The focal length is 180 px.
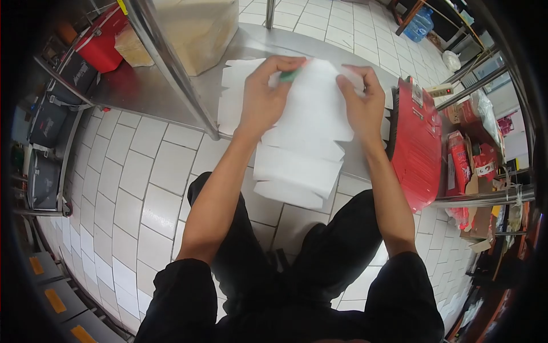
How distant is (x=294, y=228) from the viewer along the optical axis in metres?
0.679

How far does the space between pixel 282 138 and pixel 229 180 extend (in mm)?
140

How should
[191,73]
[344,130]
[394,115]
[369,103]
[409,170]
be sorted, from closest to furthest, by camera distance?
[369,103] < [344,130] < [409,170] < [191,73] < [394,115]

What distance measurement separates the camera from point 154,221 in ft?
2.032

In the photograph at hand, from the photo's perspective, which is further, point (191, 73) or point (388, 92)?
point (388, 92)

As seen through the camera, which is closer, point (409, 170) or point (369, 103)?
point (369, 103)

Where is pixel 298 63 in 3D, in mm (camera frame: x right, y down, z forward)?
(30, -156, 230)

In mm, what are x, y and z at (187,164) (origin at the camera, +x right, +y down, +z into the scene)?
(-385, -16, 672)

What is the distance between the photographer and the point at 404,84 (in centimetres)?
52.6

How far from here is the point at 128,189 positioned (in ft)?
2.051

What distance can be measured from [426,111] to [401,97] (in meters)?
0.147

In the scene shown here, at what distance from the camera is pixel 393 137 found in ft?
1.933

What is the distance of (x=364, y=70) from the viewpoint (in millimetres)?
215

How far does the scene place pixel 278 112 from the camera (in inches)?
9.81

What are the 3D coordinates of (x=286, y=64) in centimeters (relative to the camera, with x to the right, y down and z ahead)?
(1.1, -14.9, 22.4)

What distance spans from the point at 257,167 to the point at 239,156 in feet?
0.427

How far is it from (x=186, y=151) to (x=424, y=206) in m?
0.984

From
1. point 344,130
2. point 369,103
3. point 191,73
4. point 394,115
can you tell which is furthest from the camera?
point 394,115

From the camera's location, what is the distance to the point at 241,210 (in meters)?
0.397

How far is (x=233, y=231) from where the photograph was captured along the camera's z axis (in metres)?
0.376

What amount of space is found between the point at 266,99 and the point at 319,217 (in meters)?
0.575

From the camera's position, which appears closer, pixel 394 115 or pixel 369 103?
pixel 369 103

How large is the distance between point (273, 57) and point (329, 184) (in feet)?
0.909
